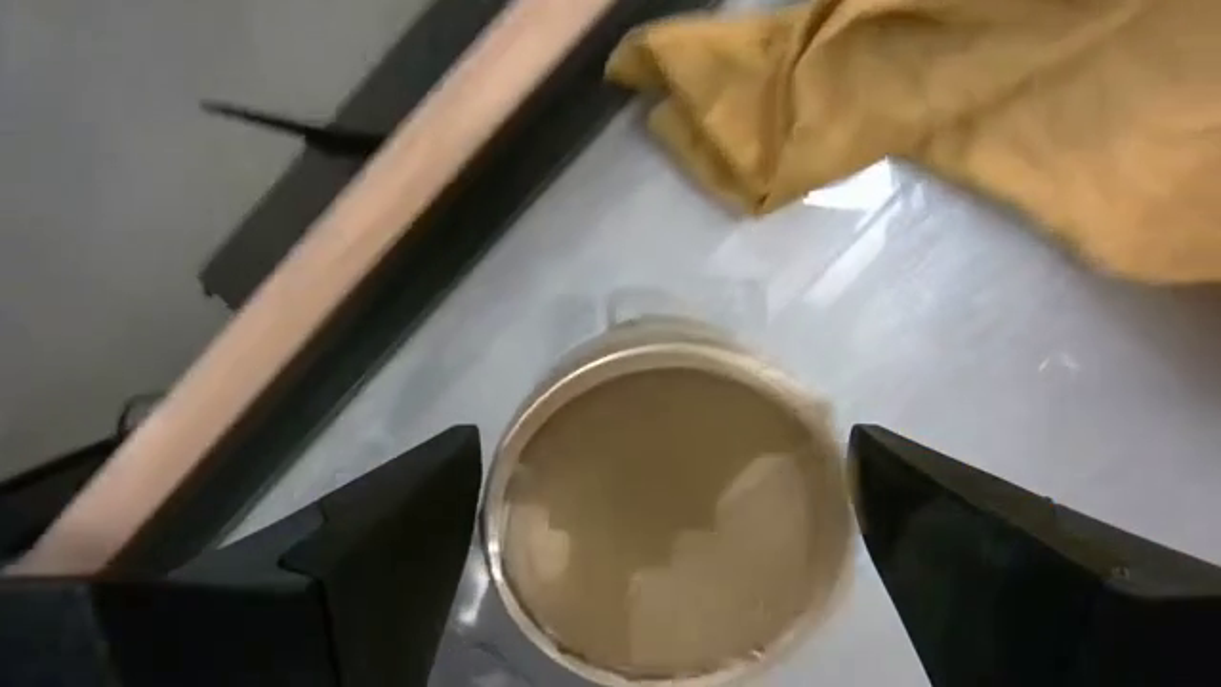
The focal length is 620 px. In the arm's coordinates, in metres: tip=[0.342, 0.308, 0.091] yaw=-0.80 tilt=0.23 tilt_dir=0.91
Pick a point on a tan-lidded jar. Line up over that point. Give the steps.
Tan-lidded jar: at (664, 497)
Going straight down, the gripper lands at: (671, 456)
Error right in the image ≈ -0.001 m
Error up in the image ≈ -0.003 m
Image right, in the arm's axes = (cos(yaw), sin(yaw)) = (cos(-0.80), sin(-0.80)) = (0.697, -0.717)
Image up, in the arm's axes = (-sin(yaw), cos(yaw)) = (0.717, 0.697)
Move = error right · image right + error up · image up = -0.001 · (0.697, -0.717) + (-0.003) · (0.717, 0.697) = (-0.003, -0.001) m
Target = tip + move = (0.342, 0.308) + (-0.003, -0.001) = (0.339, 0.307) m
Distance to move = √((-0.003)² + (-0.001)²) = 0.003 m
Lined up to begin with (within 0.02 m)? 0.003 < 0.02, so yes
